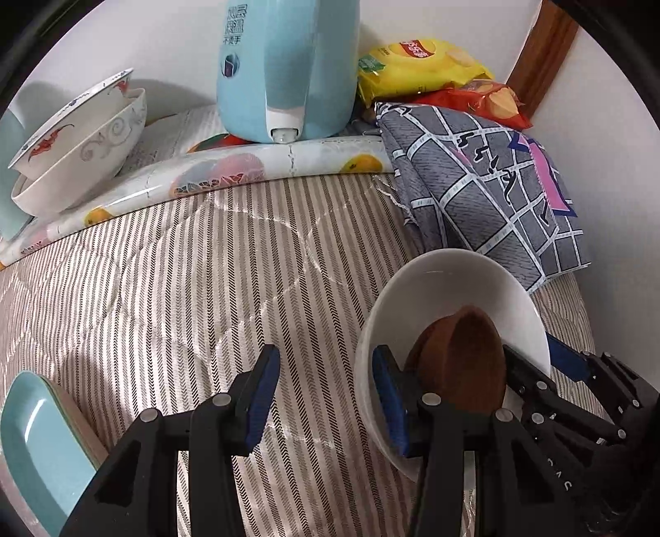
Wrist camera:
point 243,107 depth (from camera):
0.174m
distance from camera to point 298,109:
0.169m
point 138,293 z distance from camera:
0.149m
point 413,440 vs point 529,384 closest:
point 413,440
